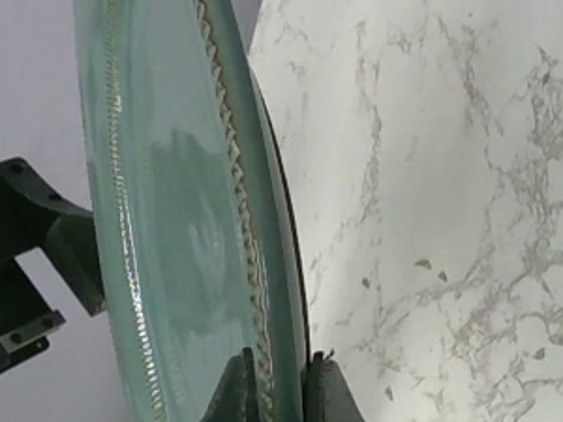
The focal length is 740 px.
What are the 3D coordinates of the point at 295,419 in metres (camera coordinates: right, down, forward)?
(0.002, 0.030, 0.103)

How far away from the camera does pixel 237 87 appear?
109 millimetres

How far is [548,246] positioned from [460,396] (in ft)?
0.349

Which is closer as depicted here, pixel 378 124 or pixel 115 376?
pixel 378 124

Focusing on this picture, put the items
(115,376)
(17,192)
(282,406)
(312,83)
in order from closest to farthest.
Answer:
1. (282,406)
2. (17,192)
3. (312,83)
4. (115,376)

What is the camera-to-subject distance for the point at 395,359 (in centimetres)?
49.4

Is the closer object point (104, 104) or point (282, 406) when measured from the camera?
point (282, 406)

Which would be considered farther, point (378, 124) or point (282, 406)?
point (378, 124)

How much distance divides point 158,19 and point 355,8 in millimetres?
450

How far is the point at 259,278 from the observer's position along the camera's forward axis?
4.10 inches

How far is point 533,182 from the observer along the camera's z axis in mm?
423

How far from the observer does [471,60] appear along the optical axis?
489mm

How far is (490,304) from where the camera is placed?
1.416ft

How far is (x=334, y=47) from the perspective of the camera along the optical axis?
0.637m

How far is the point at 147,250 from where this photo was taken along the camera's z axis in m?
0.255

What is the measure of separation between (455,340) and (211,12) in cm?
37.7

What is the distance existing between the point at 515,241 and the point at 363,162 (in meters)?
0.170

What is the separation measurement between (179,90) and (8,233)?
0.217m

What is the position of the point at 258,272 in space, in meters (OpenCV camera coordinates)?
(-0.003, 0.009, 0.105)

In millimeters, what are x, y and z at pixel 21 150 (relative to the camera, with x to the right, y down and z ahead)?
(-258, -59, 741)

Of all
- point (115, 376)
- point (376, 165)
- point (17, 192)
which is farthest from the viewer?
point (115, 376)

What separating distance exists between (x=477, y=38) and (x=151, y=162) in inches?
12.62

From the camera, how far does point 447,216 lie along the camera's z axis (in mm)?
479
